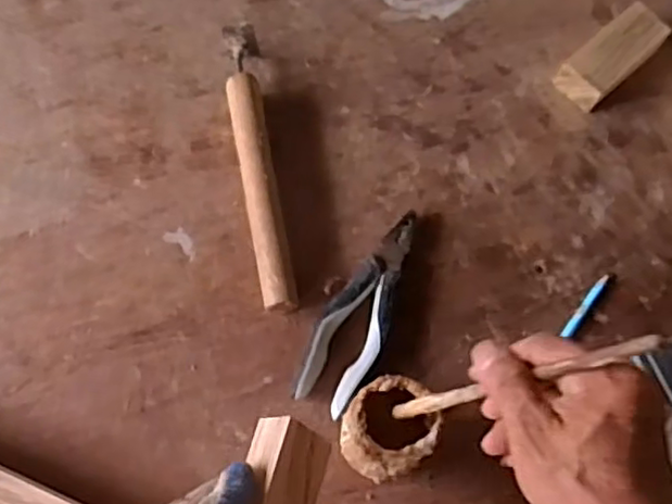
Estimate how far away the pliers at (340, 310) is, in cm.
62.6
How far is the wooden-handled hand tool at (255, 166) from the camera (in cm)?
65.1
